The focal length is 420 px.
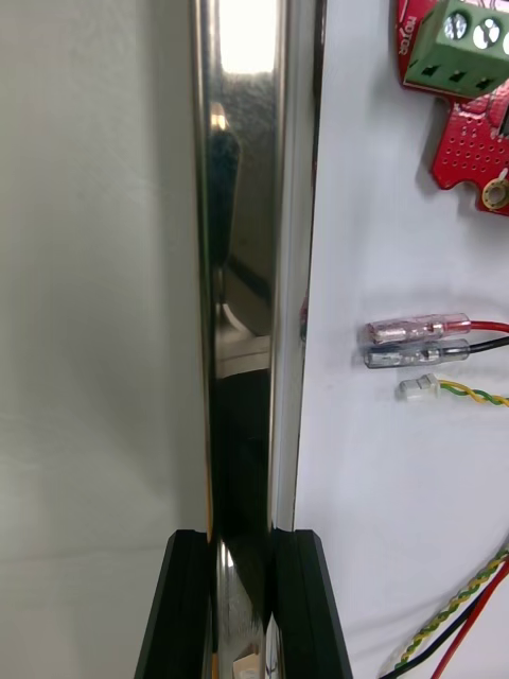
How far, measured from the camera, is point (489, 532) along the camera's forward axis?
168 mm

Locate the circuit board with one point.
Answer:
(468, 128)
